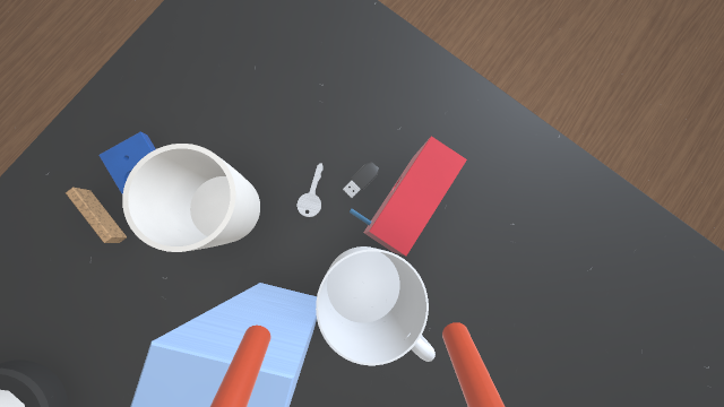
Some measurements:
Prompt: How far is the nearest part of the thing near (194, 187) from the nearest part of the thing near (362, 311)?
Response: roughly 7.5 centimetres

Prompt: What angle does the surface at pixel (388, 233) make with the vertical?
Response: roughly 89 deg

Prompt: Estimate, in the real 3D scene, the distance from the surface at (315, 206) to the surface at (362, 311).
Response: roughly 10.6 centimetres

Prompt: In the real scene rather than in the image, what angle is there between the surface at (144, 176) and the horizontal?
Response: roughly 88 deg

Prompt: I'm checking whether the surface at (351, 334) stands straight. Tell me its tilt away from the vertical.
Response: roughly 1 deg

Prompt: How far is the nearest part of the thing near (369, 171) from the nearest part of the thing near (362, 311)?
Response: roughly 4.6 centimetres

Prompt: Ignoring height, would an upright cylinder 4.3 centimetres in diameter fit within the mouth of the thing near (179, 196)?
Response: yes

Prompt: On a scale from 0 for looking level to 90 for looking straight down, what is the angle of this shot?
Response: roughly 83 deg

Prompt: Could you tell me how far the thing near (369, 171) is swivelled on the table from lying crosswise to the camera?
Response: roughly 45 deg

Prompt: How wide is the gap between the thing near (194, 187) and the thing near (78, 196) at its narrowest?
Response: roughly 5.5 centimetres

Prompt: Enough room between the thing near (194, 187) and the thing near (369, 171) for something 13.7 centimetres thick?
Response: no

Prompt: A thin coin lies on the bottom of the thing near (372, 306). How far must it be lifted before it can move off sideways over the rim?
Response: roughly 9.1 centimetres

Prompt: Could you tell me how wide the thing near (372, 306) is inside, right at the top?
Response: roughly 6.9 centimetres

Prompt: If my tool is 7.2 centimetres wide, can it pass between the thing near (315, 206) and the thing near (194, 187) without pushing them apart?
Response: no

